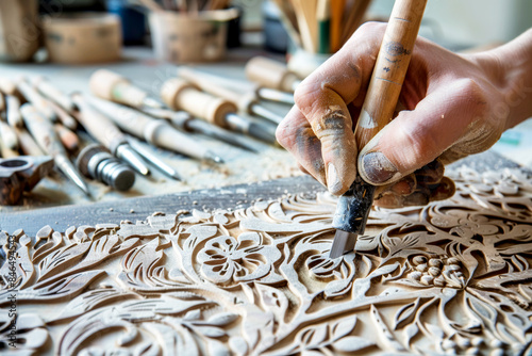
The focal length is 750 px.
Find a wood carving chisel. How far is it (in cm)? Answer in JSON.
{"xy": [153, 130], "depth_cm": 75.4}
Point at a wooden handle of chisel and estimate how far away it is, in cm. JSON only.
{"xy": [218, 89], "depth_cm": 90.2}
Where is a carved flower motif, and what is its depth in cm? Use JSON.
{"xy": [236, 258], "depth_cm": 51.4}
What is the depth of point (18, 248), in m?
0.523
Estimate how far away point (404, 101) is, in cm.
55.5
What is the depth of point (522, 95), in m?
0.576
